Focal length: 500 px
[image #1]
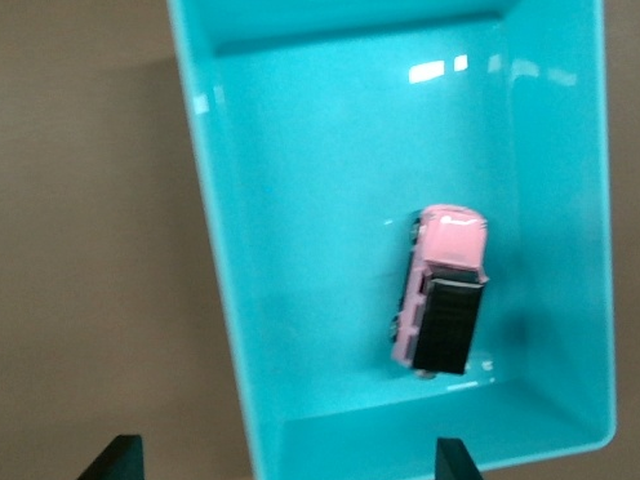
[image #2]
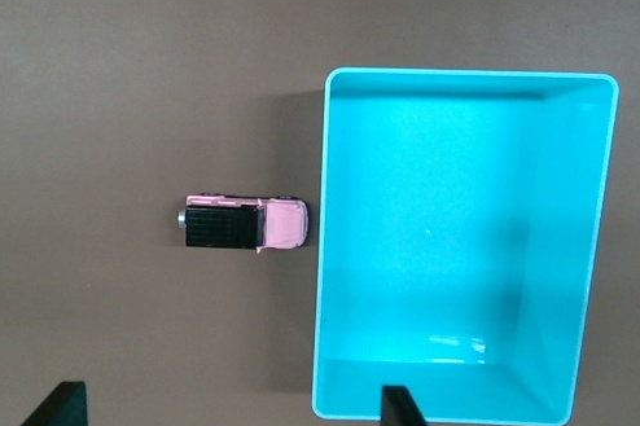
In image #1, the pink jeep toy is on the right.
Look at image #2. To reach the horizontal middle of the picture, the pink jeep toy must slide right.
